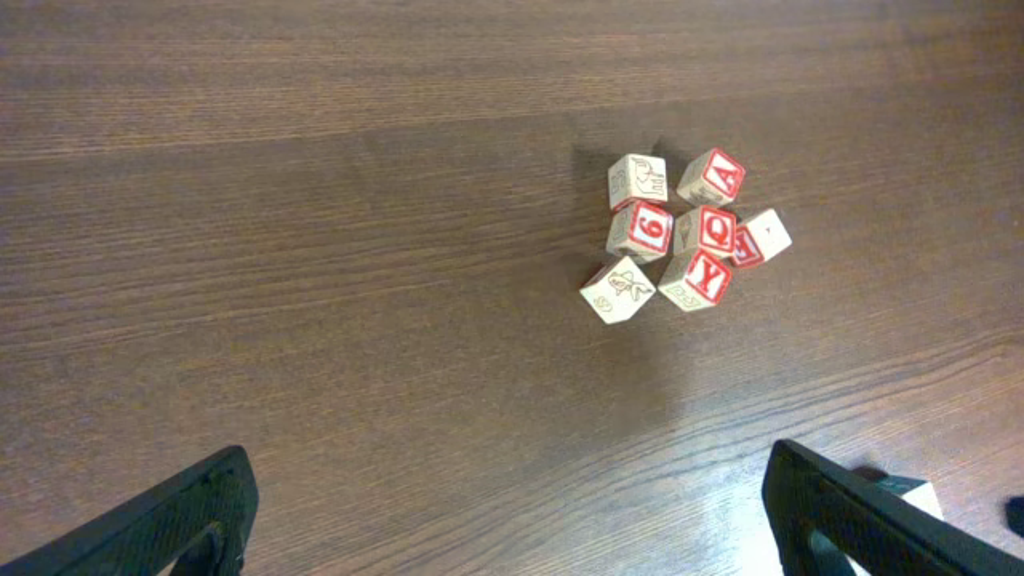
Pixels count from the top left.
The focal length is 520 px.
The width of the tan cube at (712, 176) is 0.04 m.
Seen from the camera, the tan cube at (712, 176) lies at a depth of 0.37 m.
